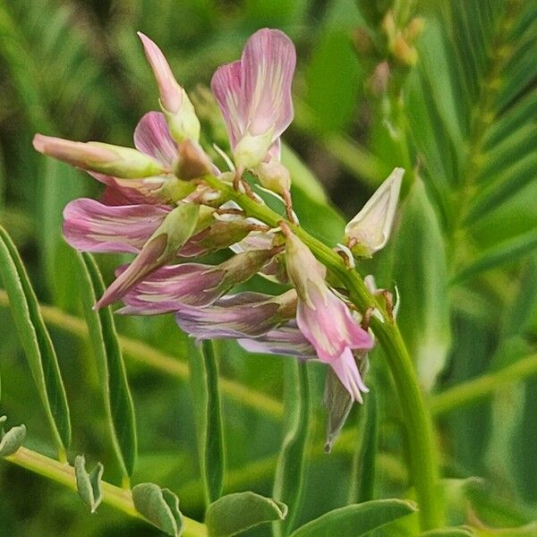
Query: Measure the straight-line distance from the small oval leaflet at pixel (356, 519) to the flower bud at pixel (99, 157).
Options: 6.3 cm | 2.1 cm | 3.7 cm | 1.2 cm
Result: 3.7 cm
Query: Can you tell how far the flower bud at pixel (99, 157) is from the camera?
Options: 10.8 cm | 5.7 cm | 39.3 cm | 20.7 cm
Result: 10.8 cm
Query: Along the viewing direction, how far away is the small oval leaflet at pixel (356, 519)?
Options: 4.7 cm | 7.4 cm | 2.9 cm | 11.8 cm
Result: 11.8 cm
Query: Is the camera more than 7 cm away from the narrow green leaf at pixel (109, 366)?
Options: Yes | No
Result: Yes
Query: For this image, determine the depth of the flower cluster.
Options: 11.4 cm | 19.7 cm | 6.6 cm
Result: 11.4 cm
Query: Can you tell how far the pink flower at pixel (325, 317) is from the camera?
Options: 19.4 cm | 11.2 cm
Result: 11.2 cm
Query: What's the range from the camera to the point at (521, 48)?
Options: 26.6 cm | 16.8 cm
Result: 16.8 cm
